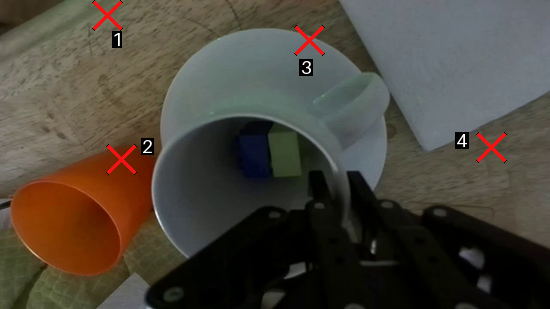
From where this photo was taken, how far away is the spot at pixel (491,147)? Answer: About 23.5 cm.
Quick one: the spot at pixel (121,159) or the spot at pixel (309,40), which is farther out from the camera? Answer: The spot at pixel (121,159).
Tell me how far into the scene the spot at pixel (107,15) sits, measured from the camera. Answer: About 22.9 cm.
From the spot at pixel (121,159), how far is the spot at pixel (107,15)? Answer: About 10.6 cm.
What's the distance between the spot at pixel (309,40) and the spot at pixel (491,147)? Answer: About 15.8 cm.
